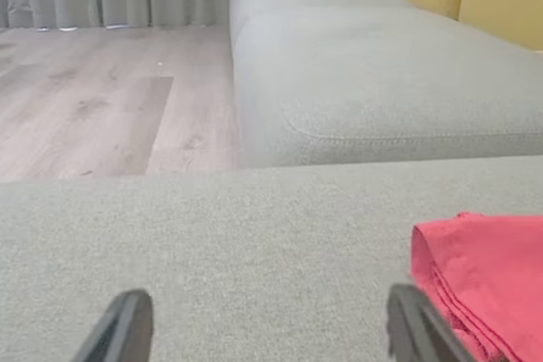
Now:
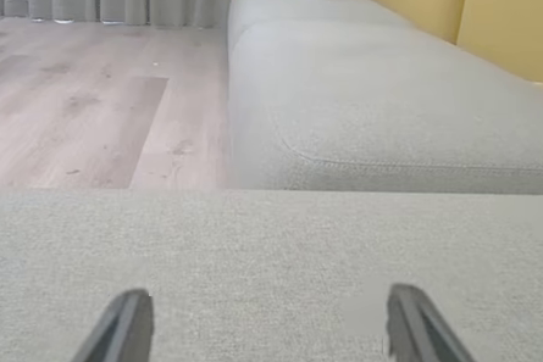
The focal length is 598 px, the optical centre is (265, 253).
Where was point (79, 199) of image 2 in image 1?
[93, 185]
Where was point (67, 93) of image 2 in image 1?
[76, 97]
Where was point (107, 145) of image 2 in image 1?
[118, 145]
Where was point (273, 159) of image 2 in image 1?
[280, 141]
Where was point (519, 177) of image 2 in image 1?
[524, 141]
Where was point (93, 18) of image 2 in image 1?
[96, 24]
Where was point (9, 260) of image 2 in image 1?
[29, 242]
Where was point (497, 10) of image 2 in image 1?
out of view
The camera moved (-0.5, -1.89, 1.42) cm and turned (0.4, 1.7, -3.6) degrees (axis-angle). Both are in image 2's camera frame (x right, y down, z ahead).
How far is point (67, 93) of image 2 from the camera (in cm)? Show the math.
In image 1: (76, 97)
Lens distortion: small
Without the rotation = (76, 97) rotated by (-0.4, -1.7, 3.6) degrees = (67, 88)
Parallax in y = 88 − 93 = -5 px, too small to triangulate
Estimated depth ≈ 214.4 cm
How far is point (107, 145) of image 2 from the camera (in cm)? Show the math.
In image 1: (118, 145)
Lens distortion: small
Without the rotation = (118, 145) rotated by (-0.4, -1.7, 3.6) degrees = (106, 139)
Parallax in y = 139 − 145 = -6 px, too small to triangulate
Estimated depth ≈ 168.3 cm
